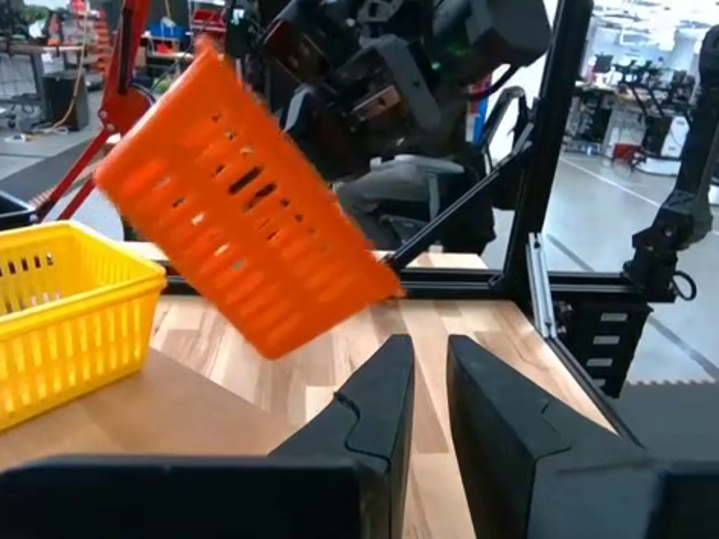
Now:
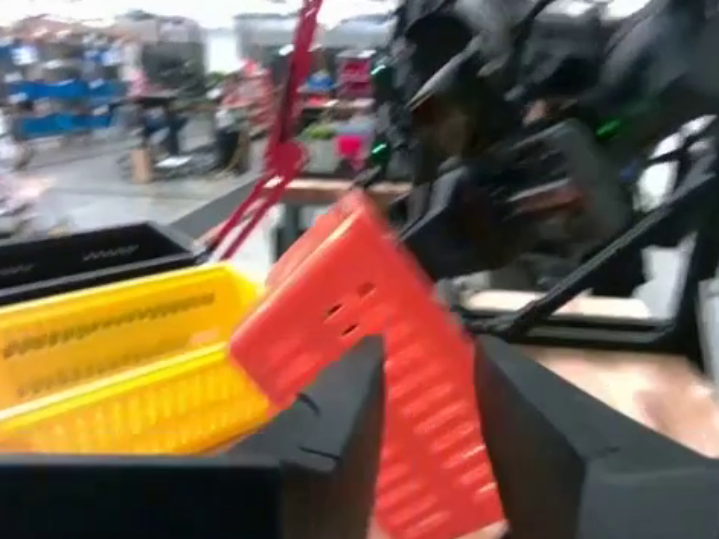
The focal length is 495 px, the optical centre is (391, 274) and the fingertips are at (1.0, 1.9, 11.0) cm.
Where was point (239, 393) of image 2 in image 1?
[101, 345]
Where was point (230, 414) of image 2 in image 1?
[86, 369]
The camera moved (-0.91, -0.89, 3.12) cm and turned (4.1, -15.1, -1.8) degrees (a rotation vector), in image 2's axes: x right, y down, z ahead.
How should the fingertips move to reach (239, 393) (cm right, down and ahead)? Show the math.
Same point in image 1: (101, 345)
Lens distortion: small
With the camera's turn undone = (101, 345) rotated by (-4.1, 15.1, 1.8) degrees = (251, 366)
Shift in y = 366 − 393 = -27 px
Pixels from centre = 366 − 274 = 92 px
Depth = (focal length × move down − pixels from centre × move ahead) / shift = (495 × (-0.89) − 92 × 3.12) / (-27) = (-440.55 − 287.04) / (-27) = -727.59 / (-27) = 26.9 cm
Right of the camera = (x − centre x) × depth / focal length = (239 − 391) × 26.9 / 495 = -8.3 cm
Down from the camera = (y − centre y) × depth / focal length = (393 − 274) × 26.9 / 495 = 6.5 cm
From the fingertips = (right, down, depth) − fingertips = (-8.3, 6.5, 26.9) − (1.0, 1.9, 11.0) = (-9.3, 4.6, 15.9) cm
Between the fingers? no
